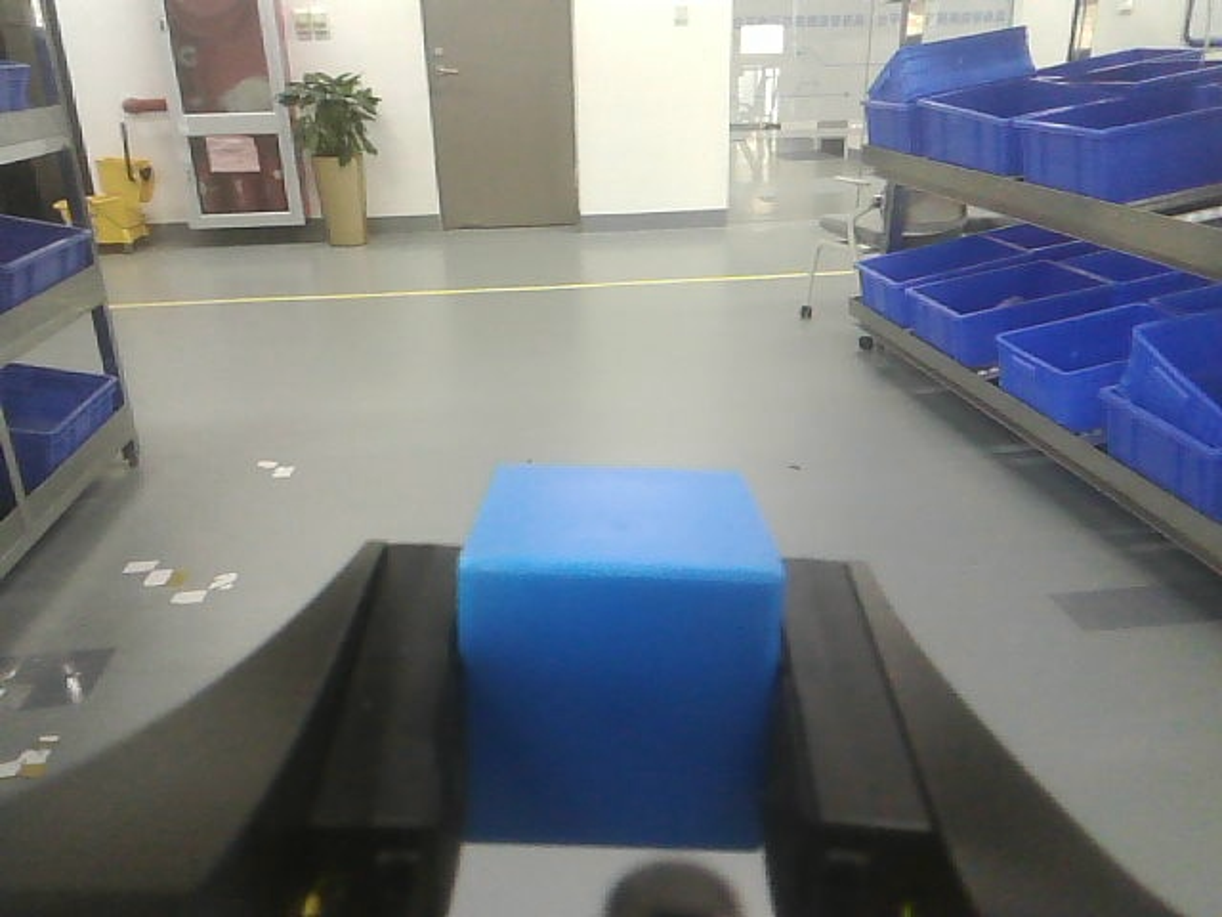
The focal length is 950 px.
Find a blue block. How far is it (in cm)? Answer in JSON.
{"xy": [621, 591], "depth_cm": 9.2}
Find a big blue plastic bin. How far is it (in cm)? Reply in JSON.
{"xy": [974, 316], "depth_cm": 251.5}
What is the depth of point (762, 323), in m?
3.730
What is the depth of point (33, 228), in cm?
236.2
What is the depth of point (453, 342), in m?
3.636
